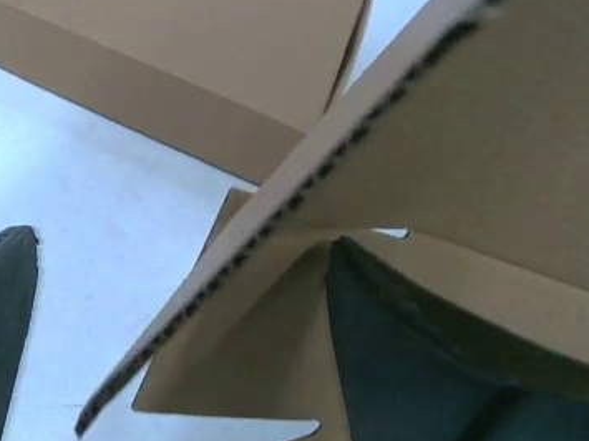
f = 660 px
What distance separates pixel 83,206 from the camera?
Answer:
40.8 centimetres
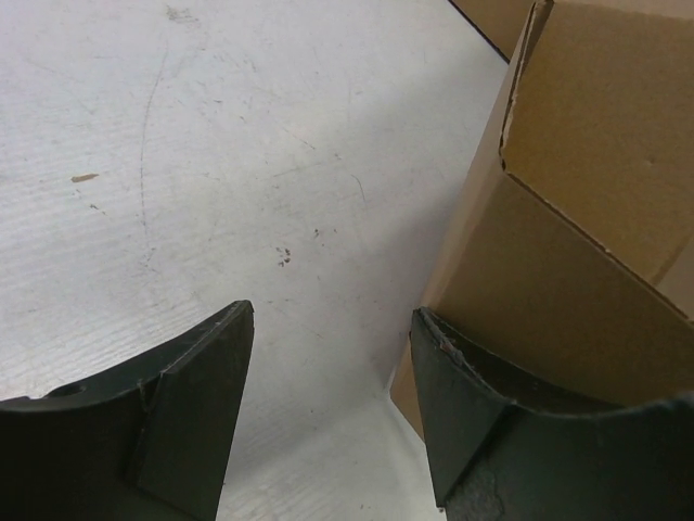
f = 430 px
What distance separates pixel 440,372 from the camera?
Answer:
10.2 centimetres
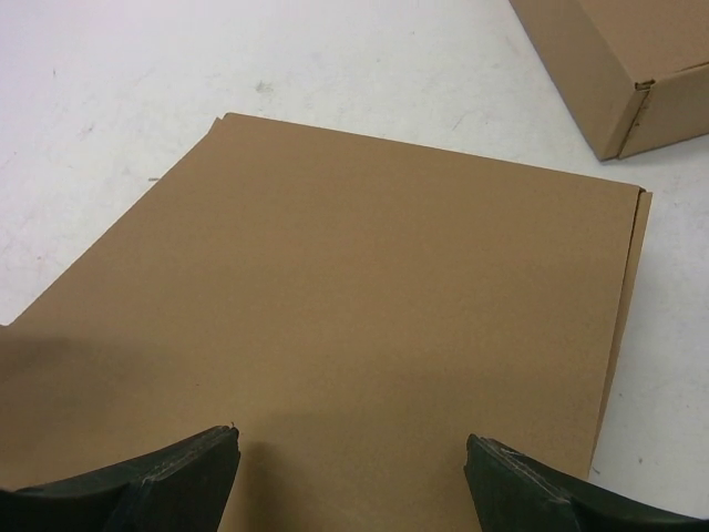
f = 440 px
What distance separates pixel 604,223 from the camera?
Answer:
21.6 centimetres
